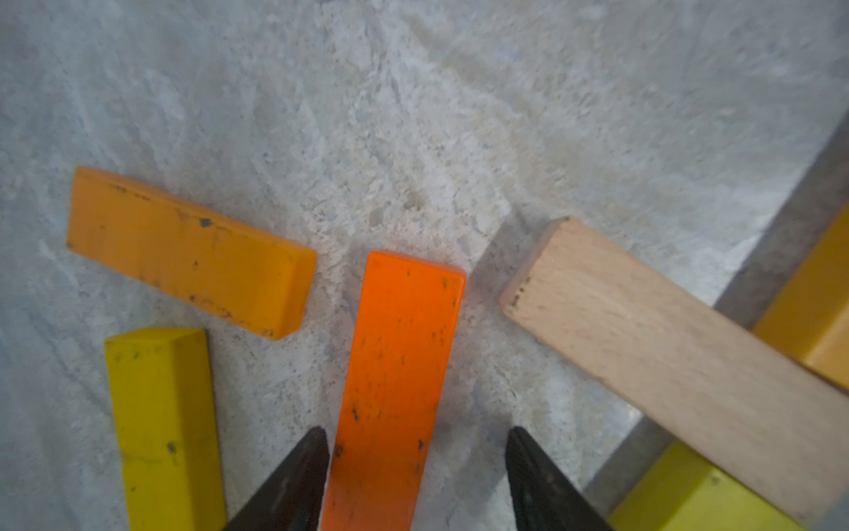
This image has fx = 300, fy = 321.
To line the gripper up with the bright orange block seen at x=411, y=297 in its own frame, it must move 4 centimetres up.
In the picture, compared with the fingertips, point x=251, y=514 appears lower.
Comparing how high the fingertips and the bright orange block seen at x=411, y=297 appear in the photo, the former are lower.
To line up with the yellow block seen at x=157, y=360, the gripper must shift left.
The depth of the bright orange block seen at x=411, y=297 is 8 centimetres.
